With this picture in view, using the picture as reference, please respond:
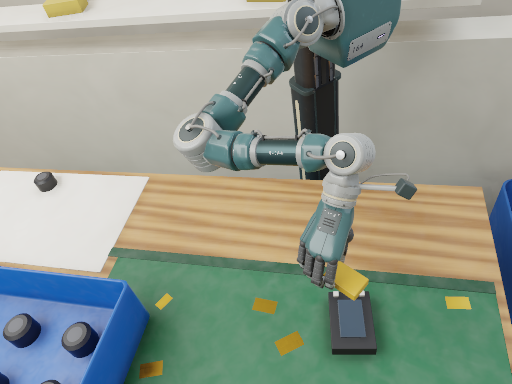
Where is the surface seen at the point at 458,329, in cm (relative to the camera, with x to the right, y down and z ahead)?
(42.2, 28.6, 85.8)

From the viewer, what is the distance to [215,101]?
0.841m

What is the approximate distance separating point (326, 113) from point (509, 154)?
826mm

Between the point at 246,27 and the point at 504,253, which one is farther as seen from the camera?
the point at 246,27

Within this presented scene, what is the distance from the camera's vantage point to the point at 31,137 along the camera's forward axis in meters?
2.124

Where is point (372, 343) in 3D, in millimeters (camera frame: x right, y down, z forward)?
(236, 307, 835)

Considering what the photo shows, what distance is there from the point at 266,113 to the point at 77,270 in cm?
95.4

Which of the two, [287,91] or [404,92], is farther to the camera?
[287,91]

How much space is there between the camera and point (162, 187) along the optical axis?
1.296 meters

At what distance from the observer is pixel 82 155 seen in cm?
214.8

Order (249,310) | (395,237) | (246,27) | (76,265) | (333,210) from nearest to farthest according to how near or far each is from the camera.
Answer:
(333,210) < (249,310) < (395,237) < (76,265) < (246,27)

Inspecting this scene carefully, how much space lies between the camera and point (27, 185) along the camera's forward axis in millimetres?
1396

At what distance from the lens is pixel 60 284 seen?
96.4 cm

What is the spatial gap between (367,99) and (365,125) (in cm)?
12.4

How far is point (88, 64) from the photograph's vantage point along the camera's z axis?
1.703 m

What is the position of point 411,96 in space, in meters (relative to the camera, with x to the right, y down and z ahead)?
(0.571, -0.350, 1.512)

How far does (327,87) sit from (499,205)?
862mm

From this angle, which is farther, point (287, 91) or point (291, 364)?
point (287, 91)

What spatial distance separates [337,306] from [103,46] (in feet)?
4.626

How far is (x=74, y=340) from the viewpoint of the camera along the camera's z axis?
91.0 cm

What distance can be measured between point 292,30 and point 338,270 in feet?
1.655

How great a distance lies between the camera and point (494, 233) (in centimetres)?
161.5

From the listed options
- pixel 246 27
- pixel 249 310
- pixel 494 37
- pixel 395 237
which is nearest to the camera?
pixel 249 310
